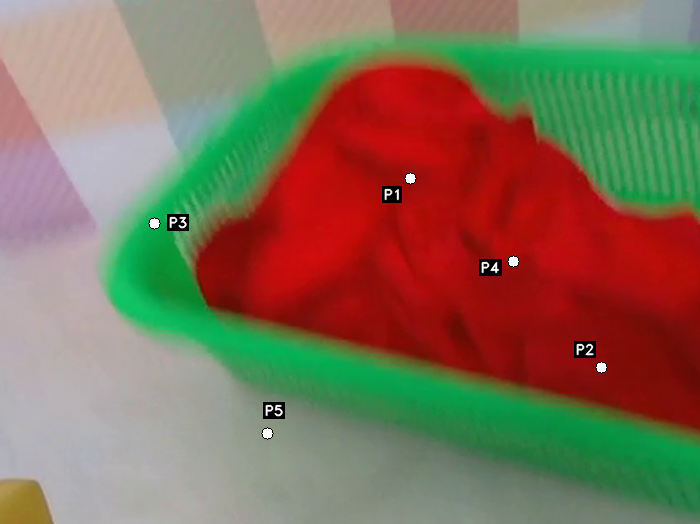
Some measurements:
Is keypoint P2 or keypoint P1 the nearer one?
Keypoint P2
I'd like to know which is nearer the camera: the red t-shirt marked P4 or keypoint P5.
The red t-shirt marked P4
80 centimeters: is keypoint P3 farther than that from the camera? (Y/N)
N
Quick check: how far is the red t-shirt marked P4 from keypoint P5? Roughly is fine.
16 centimeters
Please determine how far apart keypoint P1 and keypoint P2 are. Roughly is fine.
12 centimeters
